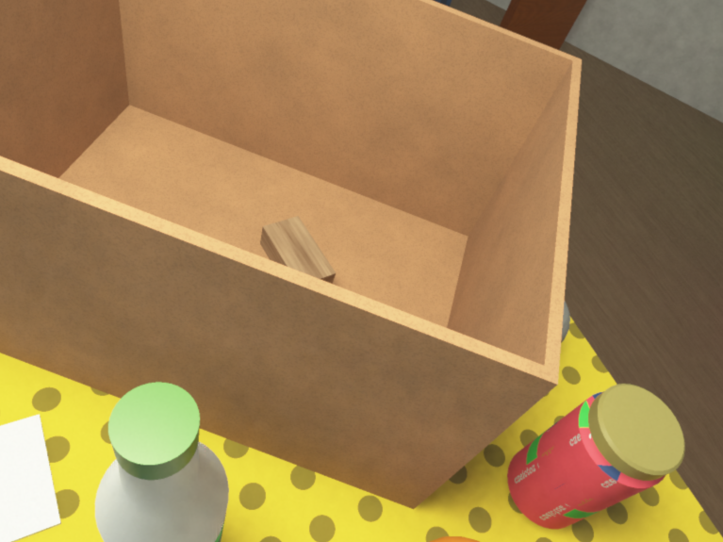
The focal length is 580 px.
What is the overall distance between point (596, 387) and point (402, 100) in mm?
322

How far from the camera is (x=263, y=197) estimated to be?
582 mm

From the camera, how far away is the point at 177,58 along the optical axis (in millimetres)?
553

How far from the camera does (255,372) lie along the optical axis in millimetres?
341

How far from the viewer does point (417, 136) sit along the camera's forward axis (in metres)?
0.54

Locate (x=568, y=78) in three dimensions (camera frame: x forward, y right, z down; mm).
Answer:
(439, 158, -146)

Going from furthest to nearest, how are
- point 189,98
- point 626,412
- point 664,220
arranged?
1. point 664,220
2. point 189,98
3. point 626,412

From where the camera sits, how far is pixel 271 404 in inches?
14.49

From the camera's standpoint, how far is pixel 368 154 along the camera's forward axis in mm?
573

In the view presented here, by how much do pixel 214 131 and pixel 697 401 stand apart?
1.62 meters

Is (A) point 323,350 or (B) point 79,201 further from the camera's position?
(A) point 323,350

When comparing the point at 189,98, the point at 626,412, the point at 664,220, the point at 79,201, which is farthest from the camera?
the point at 664,220

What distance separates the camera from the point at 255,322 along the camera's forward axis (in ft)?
0.98

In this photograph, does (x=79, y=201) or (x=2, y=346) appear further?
(x=2, y=346)

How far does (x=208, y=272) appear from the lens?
277mm

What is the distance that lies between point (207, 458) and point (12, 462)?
0.21m

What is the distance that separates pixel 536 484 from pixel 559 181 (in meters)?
0.22

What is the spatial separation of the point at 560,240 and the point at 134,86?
1.541 feet

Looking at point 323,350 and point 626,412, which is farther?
point 626,412

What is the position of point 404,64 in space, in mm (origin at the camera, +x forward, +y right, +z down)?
(491, 37, -175)

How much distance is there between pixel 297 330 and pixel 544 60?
30.9 centimetres

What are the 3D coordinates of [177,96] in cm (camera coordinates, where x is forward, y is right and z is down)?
(58.7, -18.6, -17.6)

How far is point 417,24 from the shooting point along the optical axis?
463 mm
